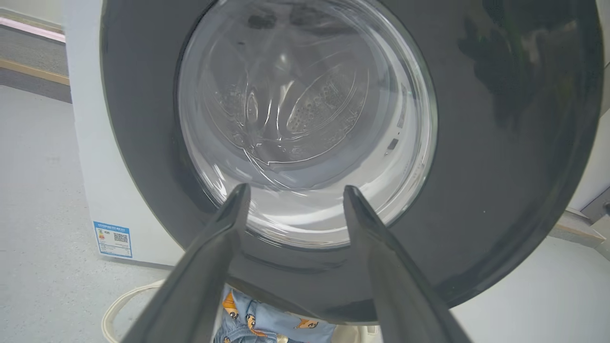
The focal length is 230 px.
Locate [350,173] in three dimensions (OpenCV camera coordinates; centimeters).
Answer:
(9.1, 1.3, 45.5)

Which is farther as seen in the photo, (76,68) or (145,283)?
(145,283)

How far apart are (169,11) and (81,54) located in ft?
0.43

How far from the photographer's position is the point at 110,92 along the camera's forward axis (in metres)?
0.28

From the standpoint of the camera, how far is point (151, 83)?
284 mm

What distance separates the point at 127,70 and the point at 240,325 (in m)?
0.41

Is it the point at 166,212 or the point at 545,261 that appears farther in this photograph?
the point at 545,261

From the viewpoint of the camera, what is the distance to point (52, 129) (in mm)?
791

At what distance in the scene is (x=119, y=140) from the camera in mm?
316

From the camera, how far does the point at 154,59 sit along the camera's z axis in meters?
0.27

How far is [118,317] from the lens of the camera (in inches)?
18.40

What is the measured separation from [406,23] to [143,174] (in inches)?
16.39

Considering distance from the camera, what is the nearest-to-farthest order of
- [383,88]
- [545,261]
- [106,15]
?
[106,15] → [383,88] → [545,261]

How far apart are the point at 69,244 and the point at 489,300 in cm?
136.7

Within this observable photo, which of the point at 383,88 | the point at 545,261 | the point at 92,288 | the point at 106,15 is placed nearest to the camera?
the point at 106,15

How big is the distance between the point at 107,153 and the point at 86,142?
1.27 inches

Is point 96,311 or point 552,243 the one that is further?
point 552,243

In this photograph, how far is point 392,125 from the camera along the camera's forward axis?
39.8cm

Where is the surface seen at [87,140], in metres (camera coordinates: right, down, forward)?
(-0.326, -0.039, 0.343)

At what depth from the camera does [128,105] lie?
0.29m

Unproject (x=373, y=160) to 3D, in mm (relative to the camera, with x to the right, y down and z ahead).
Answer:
(132, -11, 439)

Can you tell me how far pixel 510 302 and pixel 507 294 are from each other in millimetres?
36

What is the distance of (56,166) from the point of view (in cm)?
69.1
